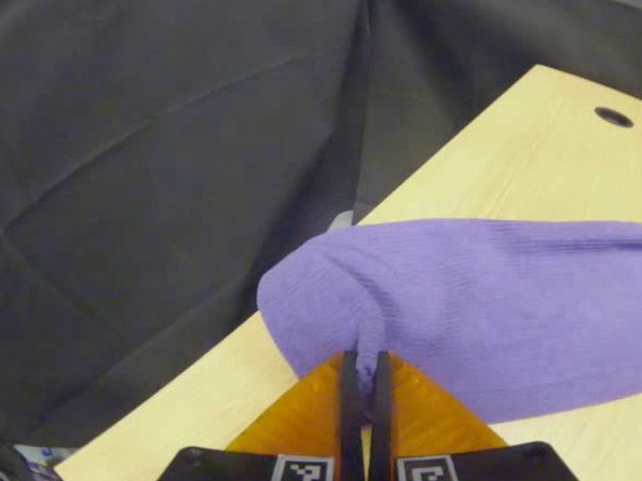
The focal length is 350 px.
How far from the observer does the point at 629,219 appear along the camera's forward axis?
7.35 inches

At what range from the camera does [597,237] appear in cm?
16.5

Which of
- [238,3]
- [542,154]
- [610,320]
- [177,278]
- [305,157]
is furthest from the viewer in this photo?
[305,157]

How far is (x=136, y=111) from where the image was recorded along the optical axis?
450mm

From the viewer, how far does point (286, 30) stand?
56.7 centimetres

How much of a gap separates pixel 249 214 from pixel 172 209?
196 millimetres

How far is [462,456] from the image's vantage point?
63 mm

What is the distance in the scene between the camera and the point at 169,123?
1.654ft

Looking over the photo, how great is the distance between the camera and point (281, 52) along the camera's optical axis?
590mm

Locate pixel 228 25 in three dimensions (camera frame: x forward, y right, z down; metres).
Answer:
(0.480, -0.179, -0.419)

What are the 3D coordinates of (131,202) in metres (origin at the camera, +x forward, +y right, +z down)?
(0.513, -0.320, -0.066)

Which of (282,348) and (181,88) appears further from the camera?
(181,88)

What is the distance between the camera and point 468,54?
1.889 feet

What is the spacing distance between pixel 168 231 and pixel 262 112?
1.040 feet

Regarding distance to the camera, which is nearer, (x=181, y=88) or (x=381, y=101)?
(x=181, y=88)

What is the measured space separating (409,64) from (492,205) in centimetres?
67.3

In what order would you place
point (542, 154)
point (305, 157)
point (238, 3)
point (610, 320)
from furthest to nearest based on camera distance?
point (305, 157) > point (238, 3) > point (542, 154) > point (610, 320)

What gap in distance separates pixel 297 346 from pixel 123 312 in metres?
0.57

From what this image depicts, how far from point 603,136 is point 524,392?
332 mm

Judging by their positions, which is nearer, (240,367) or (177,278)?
(240,367)

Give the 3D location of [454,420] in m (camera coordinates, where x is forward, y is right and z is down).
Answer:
(0.087, 0.039, 0.064)

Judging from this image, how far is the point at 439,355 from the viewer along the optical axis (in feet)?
0.48

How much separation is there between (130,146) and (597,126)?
0.65 meters
